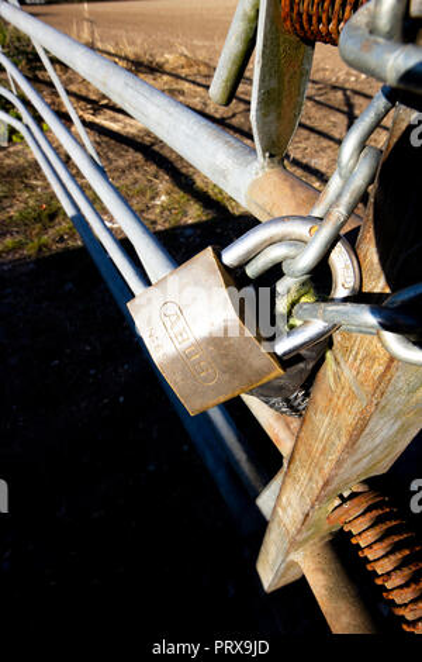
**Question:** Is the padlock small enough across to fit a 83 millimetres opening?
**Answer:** Yep.

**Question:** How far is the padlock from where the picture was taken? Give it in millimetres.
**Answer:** 164

